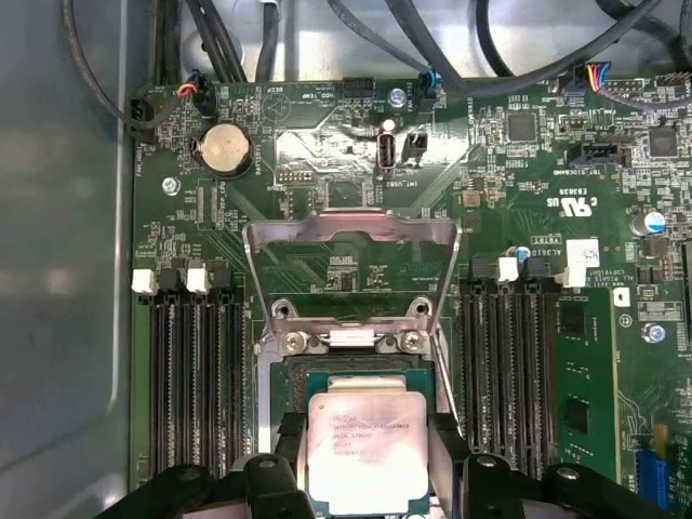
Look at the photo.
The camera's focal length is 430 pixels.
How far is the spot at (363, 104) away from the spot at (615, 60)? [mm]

~115mm

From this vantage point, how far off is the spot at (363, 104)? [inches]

~7.0in

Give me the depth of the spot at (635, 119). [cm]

~17.7cm

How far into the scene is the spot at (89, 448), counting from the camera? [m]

~0.149m

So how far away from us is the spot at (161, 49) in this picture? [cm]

~19.6cm

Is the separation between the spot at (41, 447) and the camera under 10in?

Yes

